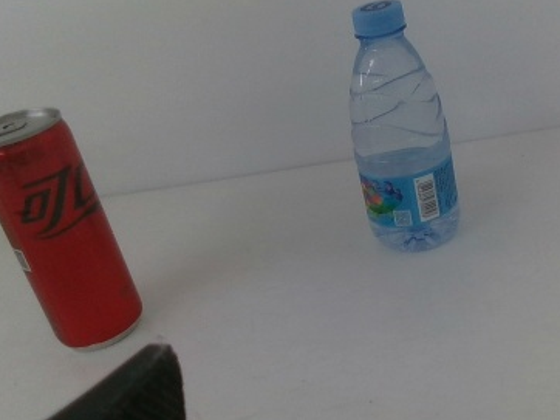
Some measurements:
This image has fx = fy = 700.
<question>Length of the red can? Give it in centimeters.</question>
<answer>Roughly 15.5 cm.</answer>
